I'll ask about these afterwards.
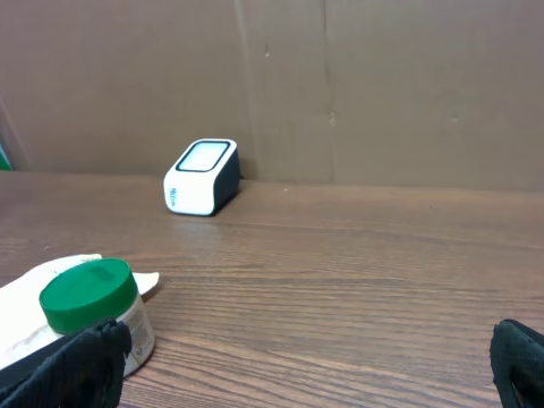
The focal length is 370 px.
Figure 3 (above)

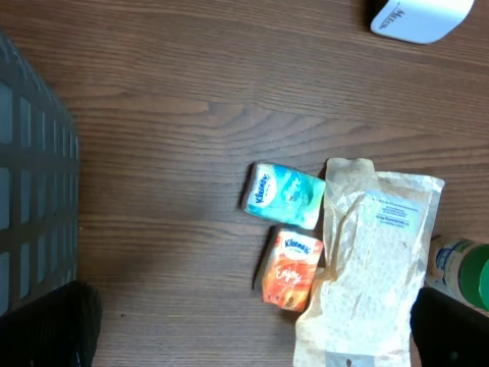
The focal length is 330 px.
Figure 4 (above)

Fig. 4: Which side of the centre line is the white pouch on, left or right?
Right
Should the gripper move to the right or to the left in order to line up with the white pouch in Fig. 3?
Left
